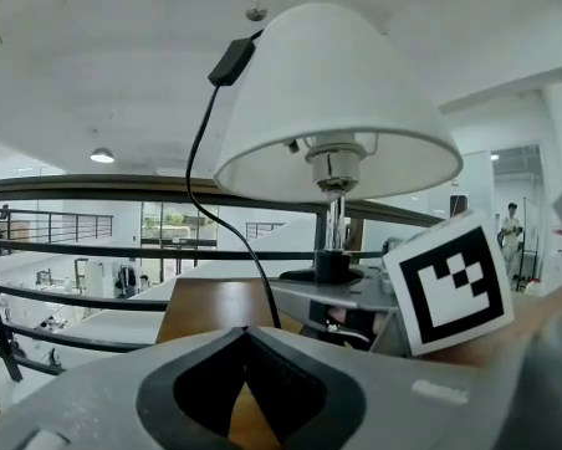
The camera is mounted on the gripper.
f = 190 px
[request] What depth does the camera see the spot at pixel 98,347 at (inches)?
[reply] 15
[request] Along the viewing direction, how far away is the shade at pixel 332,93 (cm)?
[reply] 9
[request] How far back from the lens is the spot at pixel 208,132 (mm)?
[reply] 4511
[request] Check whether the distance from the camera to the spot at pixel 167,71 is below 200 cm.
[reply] No.
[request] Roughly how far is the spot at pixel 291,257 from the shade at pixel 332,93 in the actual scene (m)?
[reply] 0.66
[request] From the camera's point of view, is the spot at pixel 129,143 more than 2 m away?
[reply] Yes.
